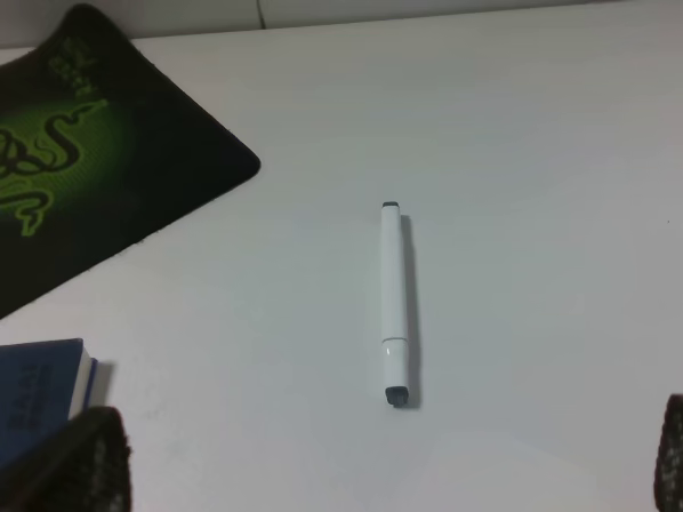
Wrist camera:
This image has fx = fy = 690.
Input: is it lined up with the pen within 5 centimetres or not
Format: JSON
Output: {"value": false}
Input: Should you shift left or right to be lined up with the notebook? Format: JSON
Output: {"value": "left"}
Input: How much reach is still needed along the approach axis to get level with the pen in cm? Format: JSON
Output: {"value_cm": 29.6}
